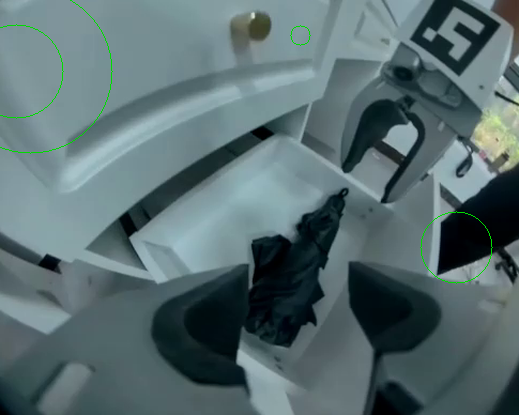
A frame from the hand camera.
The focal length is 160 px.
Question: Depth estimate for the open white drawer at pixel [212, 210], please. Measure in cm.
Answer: 32.8 centimetres

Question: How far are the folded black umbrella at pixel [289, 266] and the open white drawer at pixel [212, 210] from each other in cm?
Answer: 18.4 centimetres

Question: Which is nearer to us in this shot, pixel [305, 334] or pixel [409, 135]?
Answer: pixel [305, 334]

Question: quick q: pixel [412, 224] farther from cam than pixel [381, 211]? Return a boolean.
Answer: false

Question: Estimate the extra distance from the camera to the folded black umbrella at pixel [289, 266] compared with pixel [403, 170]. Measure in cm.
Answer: 13.3 centimetres

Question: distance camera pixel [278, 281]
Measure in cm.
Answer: 23.7 centimetres

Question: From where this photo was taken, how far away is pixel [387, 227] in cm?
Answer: 25.7 centimetres

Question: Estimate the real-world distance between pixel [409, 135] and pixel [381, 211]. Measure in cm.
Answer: 95.6 centimetres

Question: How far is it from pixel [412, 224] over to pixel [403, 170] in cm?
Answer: 14.3 centimetres

